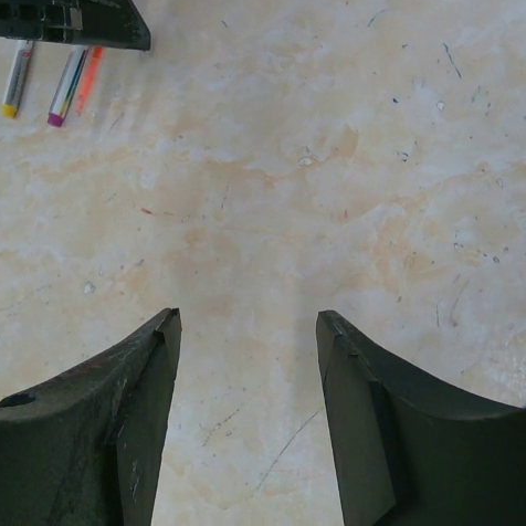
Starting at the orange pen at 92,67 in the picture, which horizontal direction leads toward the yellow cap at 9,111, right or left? Left.
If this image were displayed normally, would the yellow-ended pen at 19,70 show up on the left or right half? Left.
